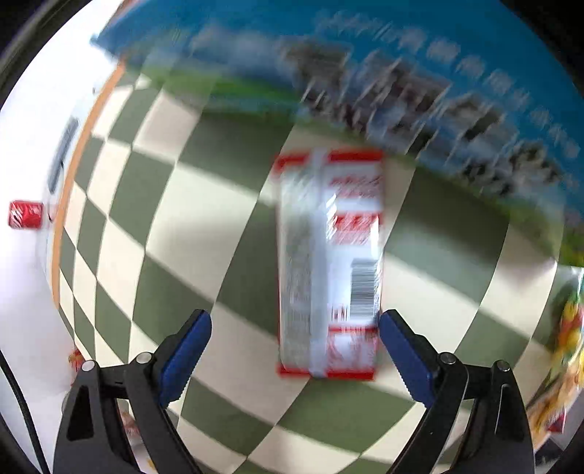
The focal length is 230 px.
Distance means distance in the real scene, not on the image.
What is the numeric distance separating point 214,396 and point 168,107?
224 millimetres

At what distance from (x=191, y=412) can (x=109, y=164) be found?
0.232 meters

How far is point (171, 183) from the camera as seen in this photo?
13.1cm

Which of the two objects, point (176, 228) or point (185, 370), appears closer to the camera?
point (185, 370)

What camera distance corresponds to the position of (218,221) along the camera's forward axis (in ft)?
0.409

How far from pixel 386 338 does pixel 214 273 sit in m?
0.100

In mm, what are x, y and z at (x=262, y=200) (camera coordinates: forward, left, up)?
(120, 17, 25)

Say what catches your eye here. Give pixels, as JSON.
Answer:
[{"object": "blue carton", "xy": [401, 91]}, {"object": "red can", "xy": [26, 215]}, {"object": "colourful bag", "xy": [569, 346]}]

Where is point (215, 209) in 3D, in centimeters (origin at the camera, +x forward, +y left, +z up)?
(12.5, 4.6, 2.2)

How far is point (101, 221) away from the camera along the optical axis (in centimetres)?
14.9

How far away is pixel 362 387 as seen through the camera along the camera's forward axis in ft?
0.351

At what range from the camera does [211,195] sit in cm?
12.6

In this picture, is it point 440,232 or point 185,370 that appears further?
point 440,232

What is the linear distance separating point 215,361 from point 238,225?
0.288ft

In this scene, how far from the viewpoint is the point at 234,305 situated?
0.123 metres

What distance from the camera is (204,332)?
99 millimetres

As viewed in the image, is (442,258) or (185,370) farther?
(442,258)

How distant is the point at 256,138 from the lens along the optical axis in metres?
0.120
